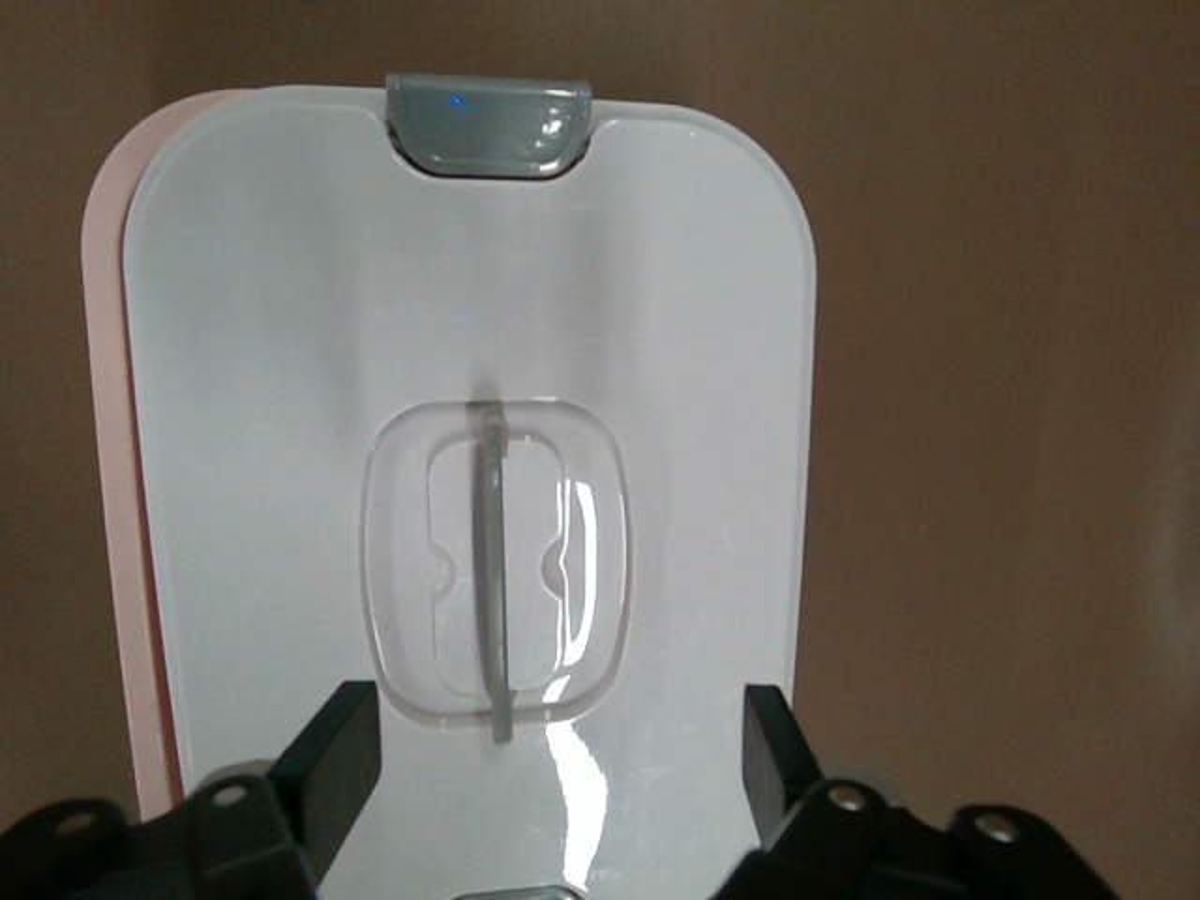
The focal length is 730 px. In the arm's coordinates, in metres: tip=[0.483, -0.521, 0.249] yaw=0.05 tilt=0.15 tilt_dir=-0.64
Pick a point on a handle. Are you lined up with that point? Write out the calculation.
Handle: pixel (497, 572)
Spot straight below the gripper: (545, 581)
Error right in the image: about -0.017 m
Error up in the image: about 0.004 m
Image right, in the arm's axes = (cos(yaw), sin(yaw)) = (cos(0.05), sin(0.05)) = (0.999, 0.050)
Image up, in the arm's axes = (-sin(yaw), cos(yaw)) = (-0.050, 0.999)
Move = error right * image right + error up * image up = -0.017 * (0.999, 0.050) + 0.004 * (-0.050, 0.999) = (-0.017, 0.003) m
Target = tip + move = (0.483, -0.521) + (-0.017, 0.003) = (0.466, -0.518) m
Length of the move = sqrt((-0.017)^2 + 0.003^2) = 0.017 m
Lined up (within 0.02 m)? 0.017 < 0.02, so yes
